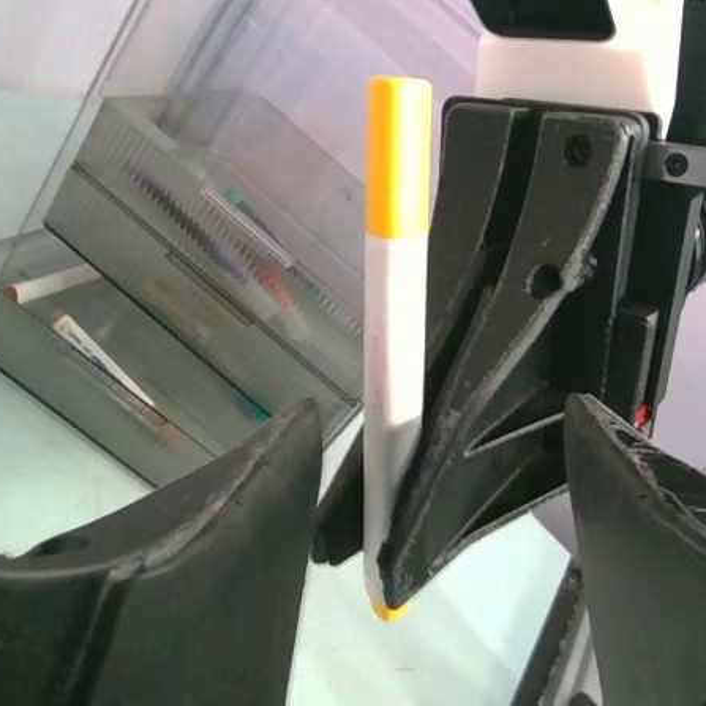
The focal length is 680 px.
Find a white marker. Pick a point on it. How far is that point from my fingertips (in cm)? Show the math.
Where the fingertips would meet: pixel (441, 410), depth ≈ 14.9 cm
White marker: pixel (401, 97), depth ≈ 12.4 cm
Forward = object depth − fingertip depth = 12.4 − 14.9 = -2.5 cm
Right of the fingertips ≈ -0.7 cm
Down from the fingertips ≈ -6.0 cm
Straight-line distance = √(forward² + right² + down²) = √((-2.5)² + (-0.7)² + (-6.0)²) = 6.5 cm
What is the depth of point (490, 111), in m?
0.176
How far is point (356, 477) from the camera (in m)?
0.155
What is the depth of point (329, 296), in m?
0.446
